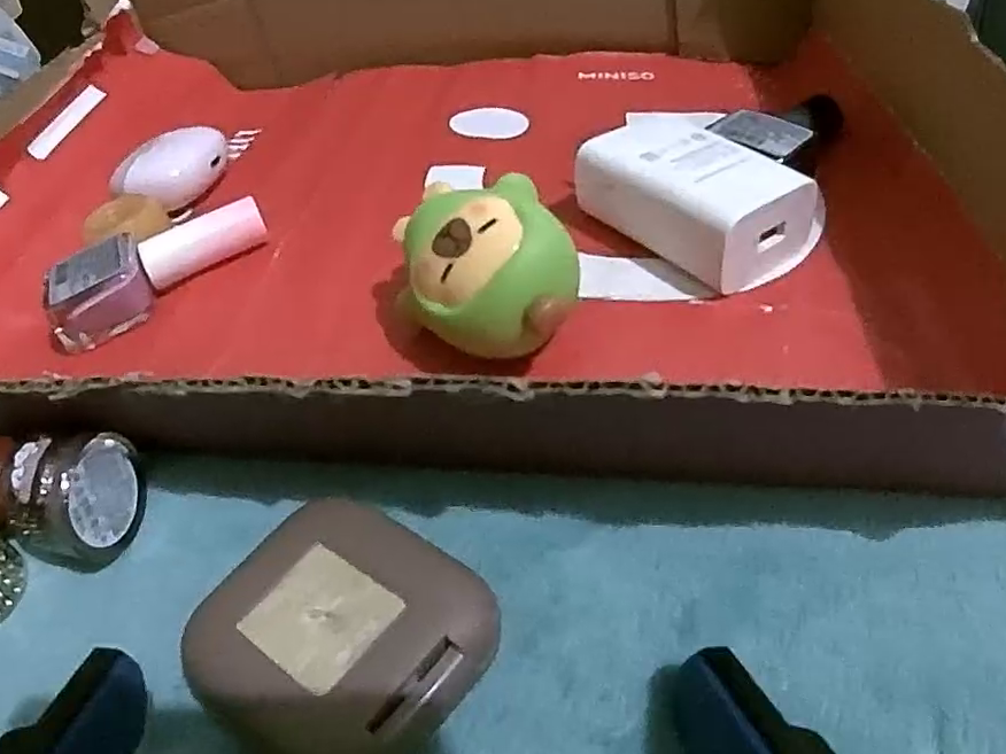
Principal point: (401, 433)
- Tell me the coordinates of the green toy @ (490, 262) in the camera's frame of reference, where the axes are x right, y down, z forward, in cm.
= [1.8, -4.3, 14.8]
